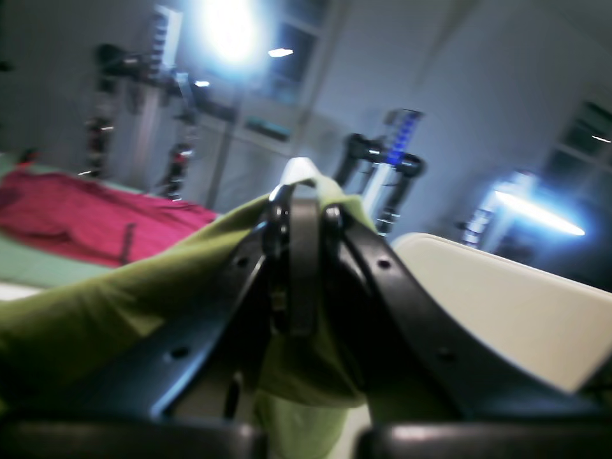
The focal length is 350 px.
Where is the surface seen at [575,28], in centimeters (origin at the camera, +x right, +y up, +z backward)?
(134.8, 100.4, -170.7)

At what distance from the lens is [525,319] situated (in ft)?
2.639

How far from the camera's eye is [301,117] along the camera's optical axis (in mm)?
1705

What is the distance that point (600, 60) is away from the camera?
179.7 centimetres

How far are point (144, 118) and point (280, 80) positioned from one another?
25.33 inches

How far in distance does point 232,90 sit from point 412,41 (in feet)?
2.864

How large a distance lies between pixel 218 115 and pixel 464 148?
4.271 ft

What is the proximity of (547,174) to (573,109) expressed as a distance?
0.370 metres

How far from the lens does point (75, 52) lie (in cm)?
142.0

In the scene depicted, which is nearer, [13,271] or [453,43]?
[13,271]

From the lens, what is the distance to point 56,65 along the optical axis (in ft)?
4.689

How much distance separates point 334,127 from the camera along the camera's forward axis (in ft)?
5.729

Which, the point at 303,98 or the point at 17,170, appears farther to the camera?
the point at 303,98

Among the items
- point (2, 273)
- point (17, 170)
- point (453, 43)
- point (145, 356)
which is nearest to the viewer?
point (145, 356)

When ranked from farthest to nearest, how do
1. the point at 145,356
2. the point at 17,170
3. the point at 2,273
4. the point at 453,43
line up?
the point at 453,43 → the point at 17,170 → the point at 2,273 → the point at 145,356

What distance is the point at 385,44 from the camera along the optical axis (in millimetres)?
1626

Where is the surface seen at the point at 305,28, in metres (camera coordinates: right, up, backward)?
(-0.004, 0.898, -1.557)

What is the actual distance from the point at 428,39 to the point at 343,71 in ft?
1.400

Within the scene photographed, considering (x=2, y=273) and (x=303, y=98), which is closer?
(x=2, y=273)

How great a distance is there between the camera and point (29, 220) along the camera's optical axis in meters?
0.961

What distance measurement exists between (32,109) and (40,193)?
25.41 inches

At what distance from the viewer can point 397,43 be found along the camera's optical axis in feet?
5.350

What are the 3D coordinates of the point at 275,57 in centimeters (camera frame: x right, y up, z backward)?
(-13.9, 77.9, -158.6)
